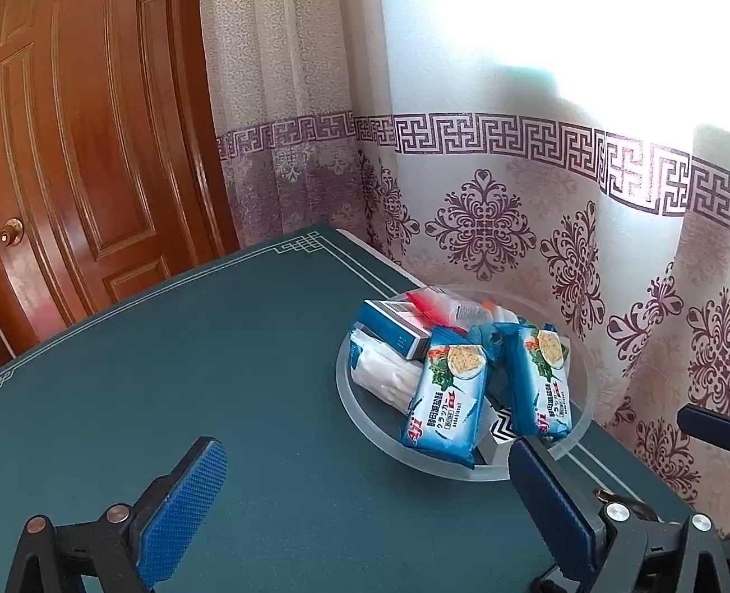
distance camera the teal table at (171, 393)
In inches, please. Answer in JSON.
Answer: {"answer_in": 12.4}
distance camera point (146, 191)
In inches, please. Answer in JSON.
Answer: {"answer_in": 29.1}
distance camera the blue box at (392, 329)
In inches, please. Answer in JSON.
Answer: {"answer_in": 10.6}
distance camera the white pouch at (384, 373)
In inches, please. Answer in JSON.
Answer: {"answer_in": 10.2}
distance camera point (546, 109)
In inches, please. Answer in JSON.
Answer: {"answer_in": 11.1}
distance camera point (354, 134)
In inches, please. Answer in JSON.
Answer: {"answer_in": 22.3}
